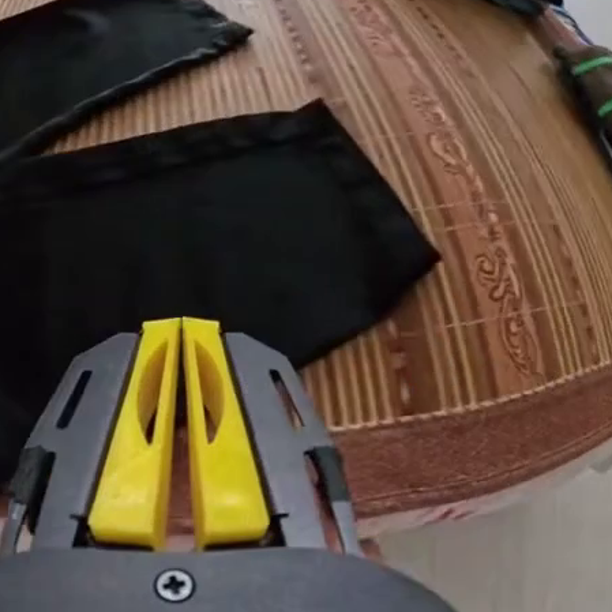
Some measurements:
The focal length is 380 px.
Checking: how far is point [102, 311] from my camera right now? (Unit: inches) Reply in plain English.
Answer: That's 8.7 inches.
How far is point [267, 60] from point [404, 214]? (Unit: inches) Reply in plain English.
Answer: About 8.1 inches.
What depth does the camera see point [404, 214] at? (Unit: inches) Reply in plain English.
Answer: That's 10.9 inches.
